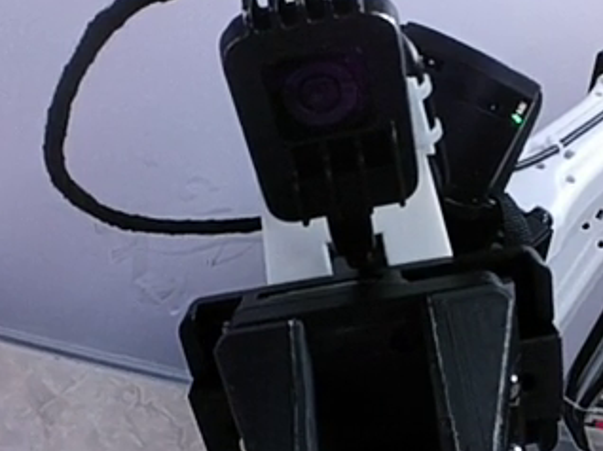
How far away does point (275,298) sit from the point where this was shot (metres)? Looks like 0.172 m.
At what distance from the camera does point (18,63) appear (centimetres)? 58.3 cm.
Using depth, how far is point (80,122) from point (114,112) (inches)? Roughly 1.4 in.
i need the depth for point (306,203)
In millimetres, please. About 146 mm.
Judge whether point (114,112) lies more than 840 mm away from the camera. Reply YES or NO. NO.
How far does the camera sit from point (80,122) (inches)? It's about 24.0 in away.
